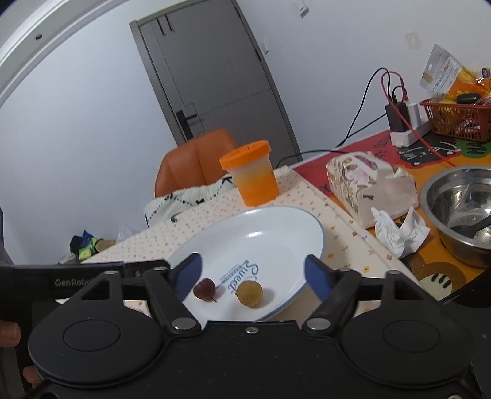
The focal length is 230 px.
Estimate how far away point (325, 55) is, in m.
0.872
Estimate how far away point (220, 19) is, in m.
1.385
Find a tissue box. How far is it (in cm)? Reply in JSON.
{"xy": [364, 182], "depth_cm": 24.1}
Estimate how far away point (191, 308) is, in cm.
23.4
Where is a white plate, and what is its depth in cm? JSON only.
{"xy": [264, 245], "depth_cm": 28.9}
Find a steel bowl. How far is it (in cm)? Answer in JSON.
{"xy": [444, 201], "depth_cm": 18.2}
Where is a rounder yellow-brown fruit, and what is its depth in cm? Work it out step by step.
Pixel: (249, 291)
Endpoints: (237, 287), (261, 299)
Size in pixels = √((261 − 237)² + (299 − 287)²) = 27 px
Actual size ≈ 2.5 cm
Depth = focal length × actual size / size in pixels = 230 × 2.5 / 27 = 21.3 cm
